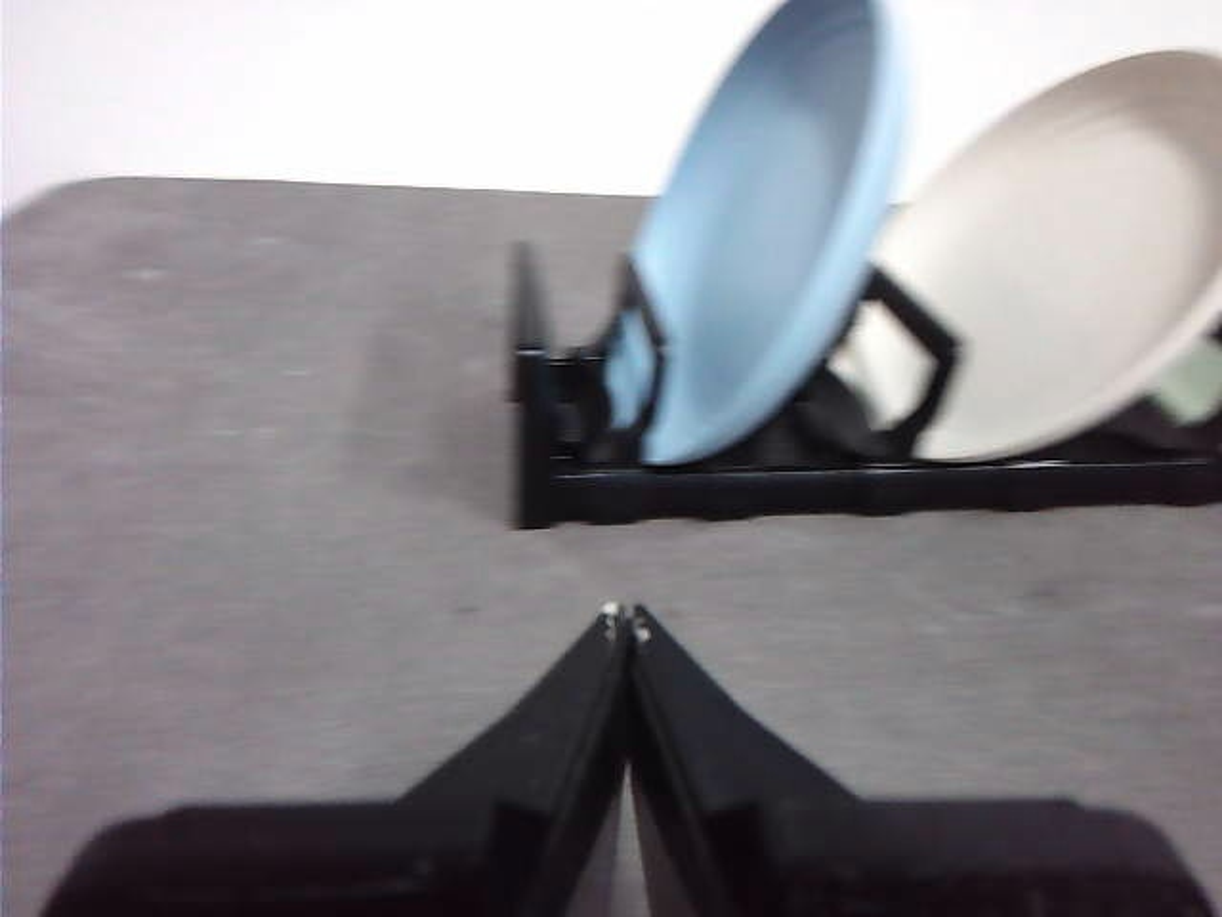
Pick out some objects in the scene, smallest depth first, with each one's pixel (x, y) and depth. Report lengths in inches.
1. light blue plate: [751, 262], 14.7 in
2. white plate: [1072, 251], 15.0 in
3. black dish rack: [820, 451], 15.4 in

